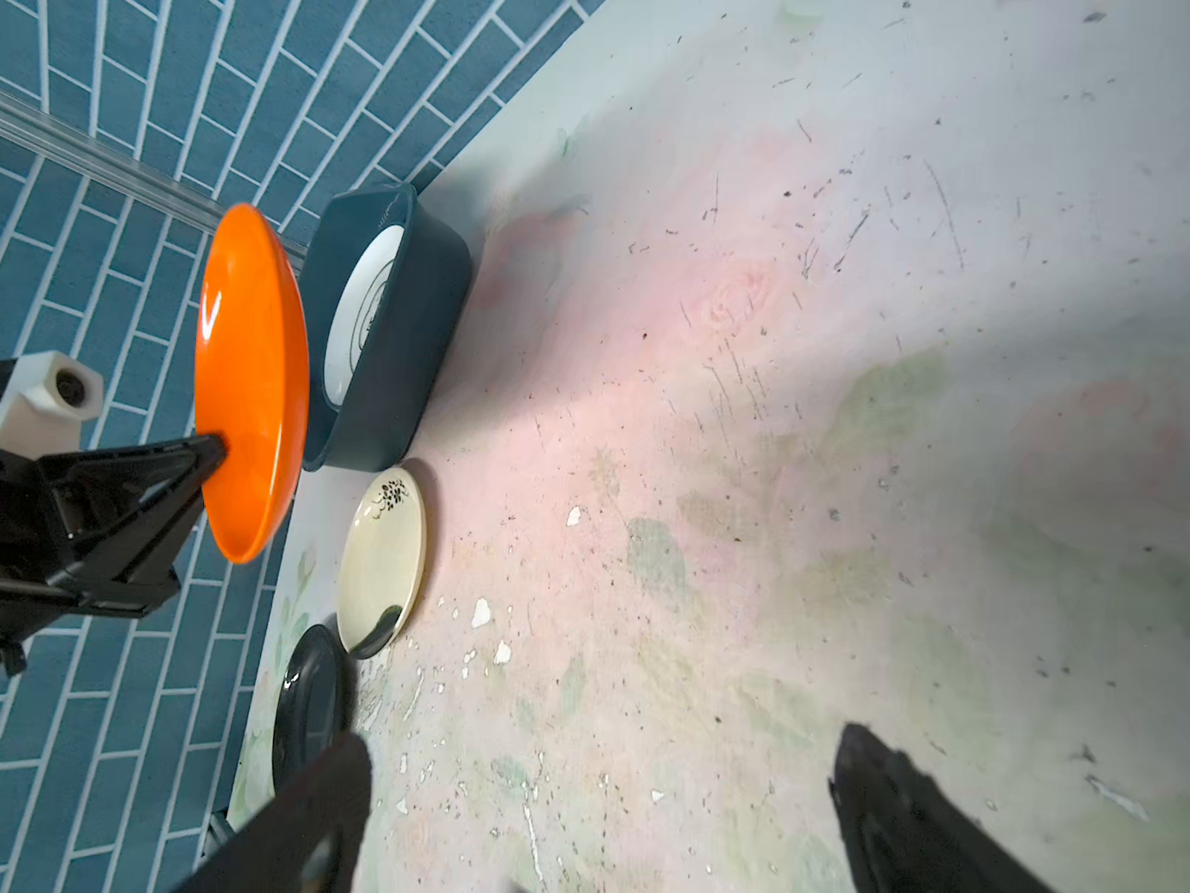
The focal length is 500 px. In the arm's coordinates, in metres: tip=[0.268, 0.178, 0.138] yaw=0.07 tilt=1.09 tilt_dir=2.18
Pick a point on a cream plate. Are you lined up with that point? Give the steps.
Cream plate: pixel (380, 571)
Going straight down, the gripper lands at: (840, 724)
Error right in the image ≈ -0.376 m
Error up in the image ≈ 0.106 m
Image right, in the arm's axes = (cos(yaw), sin(yaw)) = (cos(0.07), sin(0.07)) = (0.998, 0.070)
Image up, in the arm's axes = (-sin(yaw), cos(yaw)) = (-0.070, 0.998)
Move = error right × image right + error up × image up = -0.376 × (0.998, 0.070) + 0.106 × (-0.070, 0.998) = (-0.383, 0.079) m
Goal = tip + move = (0.268, 0.178) + (-0.383, 0.079) = (-0.115, 0.257) m
Length of the move = √((-0.383)² + 0.079²) = 0.391 m
Lined up (within 0.02 m)? 0.391 ≥ 0.02, so no
